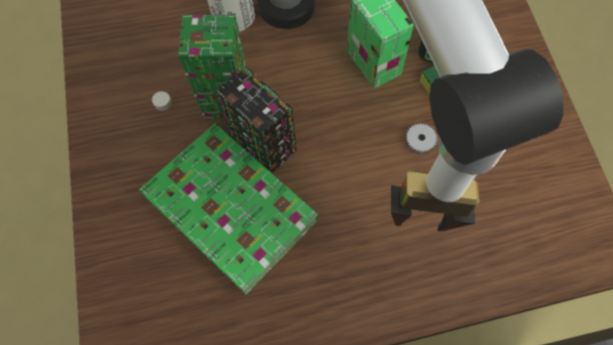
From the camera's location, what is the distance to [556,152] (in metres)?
0.951

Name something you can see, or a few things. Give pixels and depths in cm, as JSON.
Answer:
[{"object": "box", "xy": [210, 57], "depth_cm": 81.3}, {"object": "gear", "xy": [424, 135], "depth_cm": 95.2}, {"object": "cap", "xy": [162, 100], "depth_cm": 99.0}]

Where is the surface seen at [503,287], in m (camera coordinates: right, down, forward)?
(0.313, 0.184, 0.866)

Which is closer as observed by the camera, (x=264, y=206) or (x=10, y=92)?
(x=264, y=206)

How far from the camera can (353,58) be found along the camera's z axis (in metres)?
1.027

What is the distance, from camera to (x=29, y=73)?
2.031 metres

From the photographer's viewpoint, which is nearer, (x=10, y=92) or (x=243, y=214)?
(x=243, y=214)

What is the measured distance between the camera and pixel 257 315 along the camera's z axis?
0.863 metres

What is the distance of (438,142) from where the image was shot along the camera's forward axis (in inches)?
21.94

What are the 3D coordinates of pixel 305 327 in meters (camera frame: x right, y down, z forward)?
(-0.001, 0.236, 0.854)

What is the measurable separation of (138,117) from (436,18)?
655 millimetres

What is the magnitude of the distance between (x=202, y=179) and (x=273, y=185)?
0.373 feet

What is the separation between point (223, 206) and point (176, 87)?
0.849ft

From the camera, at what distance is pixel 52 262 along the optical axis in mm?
1776

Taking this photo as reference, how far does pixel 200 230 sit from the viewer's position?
2.902ft

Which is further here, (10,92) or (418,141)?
(10,92)

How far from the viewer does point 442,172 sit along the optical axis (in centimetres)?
57.8

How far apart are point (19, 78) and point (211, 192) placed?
1445mm
